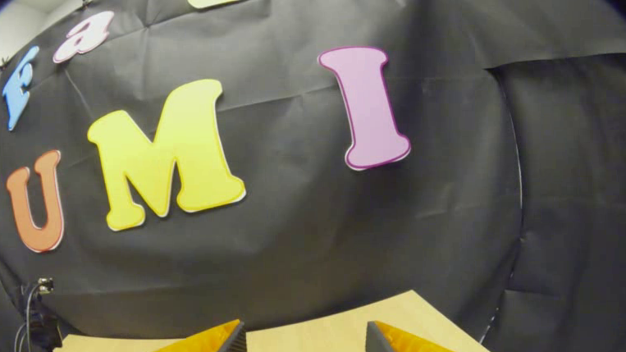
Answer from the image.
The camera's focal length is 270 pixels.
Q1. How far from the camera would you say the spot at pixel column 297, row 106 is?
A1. 55.0 cm

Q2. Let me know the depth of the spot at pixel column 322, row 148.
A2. 54.4 cm

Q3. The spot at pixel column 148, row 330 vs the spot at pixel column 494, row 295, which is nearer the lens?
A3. The spot at pixel column 148, row 330

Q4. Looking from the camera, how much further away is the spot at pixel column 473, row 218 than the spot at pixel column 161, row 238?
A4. 9.2 cm

